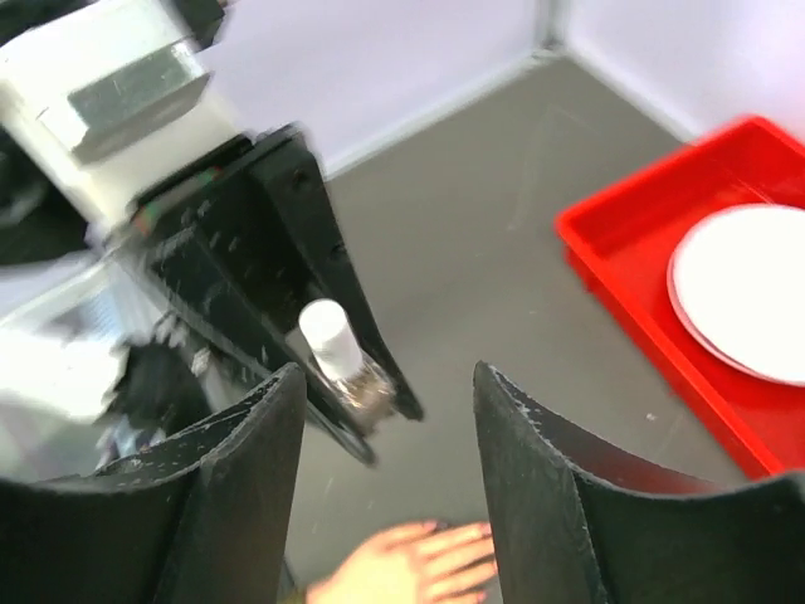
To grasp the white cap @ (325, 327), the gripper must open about 14 mm.
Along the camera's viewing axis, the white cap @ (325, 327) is 166 mm out.
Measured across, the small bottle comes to 18 mm.
